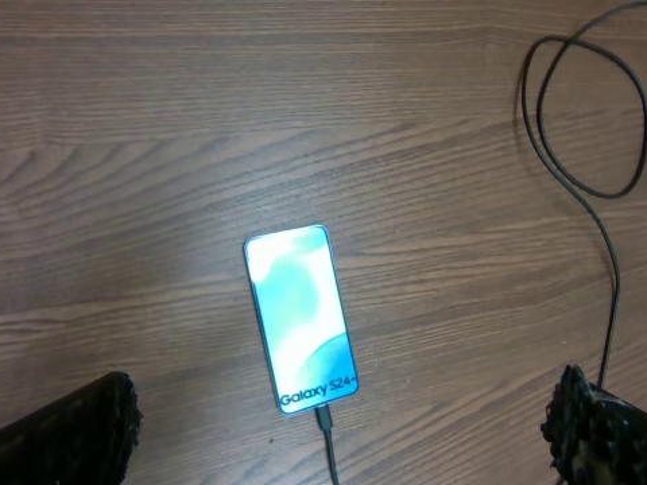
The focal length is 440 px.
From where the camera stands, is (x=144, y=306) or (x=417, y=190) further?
(x=417, y=190)

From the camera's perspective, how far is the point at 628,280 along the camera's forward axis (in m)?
0.508

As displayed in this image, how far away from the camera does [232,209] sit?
0.389 m

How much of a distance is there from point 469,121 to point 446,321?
0.213 m

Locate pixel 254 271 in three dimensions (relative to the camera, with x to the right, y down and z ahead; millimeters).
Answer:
(-59, 25, 383)

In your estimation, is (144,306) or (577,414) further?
(144,306)

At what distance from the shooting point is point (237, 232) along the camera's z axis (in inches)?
15.34

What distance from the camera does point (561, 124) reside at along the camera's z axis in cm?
49.4

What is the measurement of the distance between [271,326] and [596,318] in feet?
1.248

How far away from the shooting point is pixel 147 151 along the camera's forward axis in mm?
374

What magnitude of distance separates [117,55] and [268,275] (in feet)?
0.727

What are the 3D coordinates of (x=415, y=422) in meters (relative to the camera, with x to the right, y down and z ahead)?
(0.091, 0.177, 0.424)

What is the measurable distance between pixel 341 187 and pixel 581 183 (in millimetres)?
299

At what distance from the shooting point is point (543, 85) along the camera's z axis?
48.9 centimetres

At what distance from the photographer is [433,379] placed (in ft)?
1.415

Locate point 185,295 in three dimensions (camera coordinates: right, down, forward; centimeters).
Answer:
(-11.5, 4.5, 37.5)

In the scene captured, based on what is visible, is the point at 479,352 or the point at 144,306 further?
the point at 479,352

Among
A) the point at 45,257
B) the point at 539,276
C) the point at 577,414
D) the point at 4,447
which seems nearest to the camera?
the point at 4,447

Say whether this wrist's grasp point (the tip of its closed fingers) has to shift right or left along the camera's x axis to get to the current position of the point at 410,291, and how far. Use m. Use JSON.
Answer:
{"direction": "right", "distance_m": 0.081}

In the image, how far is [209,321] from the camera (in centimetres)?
37.9

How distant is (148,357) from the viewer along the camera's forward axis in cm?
36.5

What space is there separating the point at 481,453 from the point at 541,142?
0.347 meters

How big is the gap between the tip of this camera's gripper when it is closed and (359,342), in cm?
32.5

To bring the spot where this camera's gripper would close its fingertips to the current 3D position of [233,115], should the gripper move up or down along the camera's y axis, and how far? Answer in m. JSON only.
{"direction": "up", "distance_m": 0.147}

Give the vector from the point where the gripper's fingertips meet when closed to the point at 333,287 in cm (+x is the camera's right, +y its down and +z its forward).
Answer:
(0.5, 0.7, 30.5)

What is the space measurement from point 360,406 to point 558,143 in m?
0.369

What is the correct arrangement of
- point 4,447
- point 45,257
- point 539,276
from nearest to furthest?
point 4,447 → point 45,257 → point 539,276
